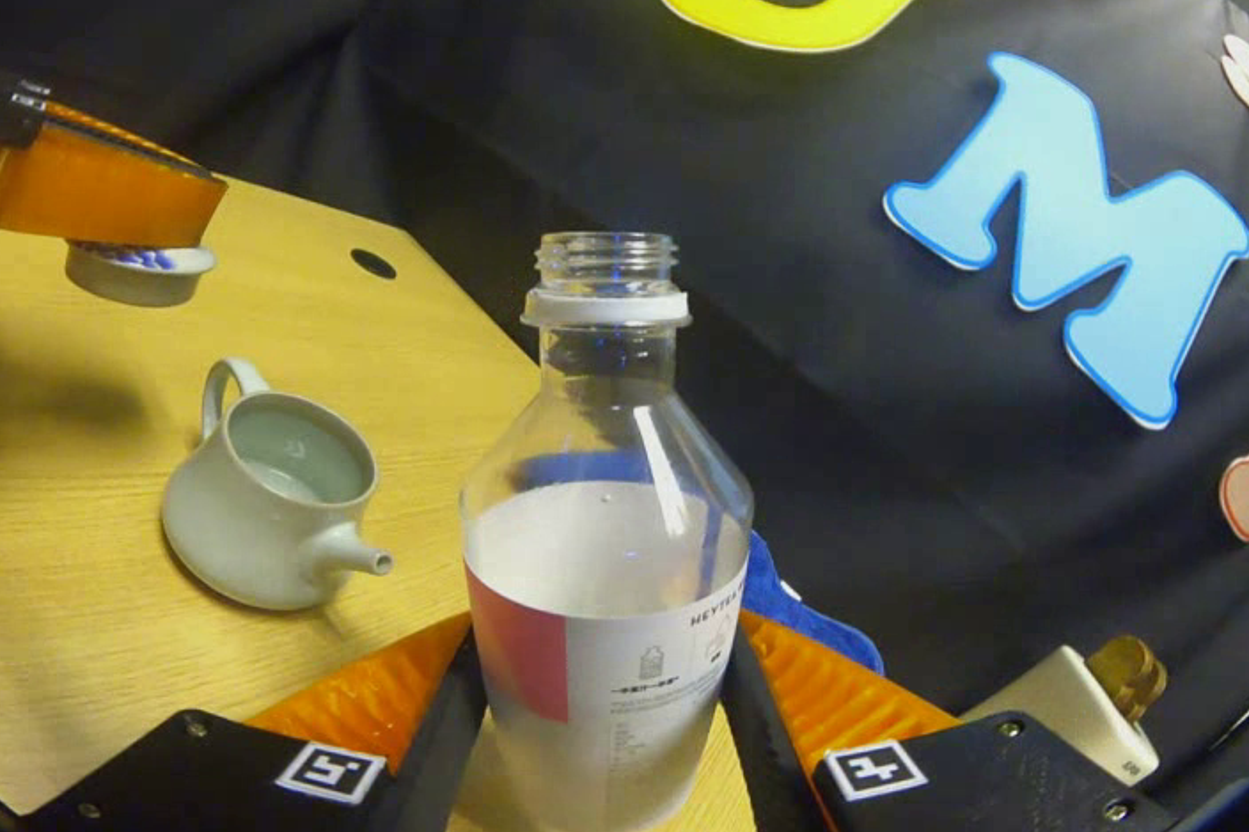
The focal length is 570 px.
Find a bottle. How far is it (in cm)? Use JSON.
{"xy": [607, 502], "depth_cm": 9.3}
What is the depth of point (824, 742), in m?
0.07
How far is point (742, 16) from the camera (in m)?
0.51
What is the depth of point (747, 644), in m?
0.12
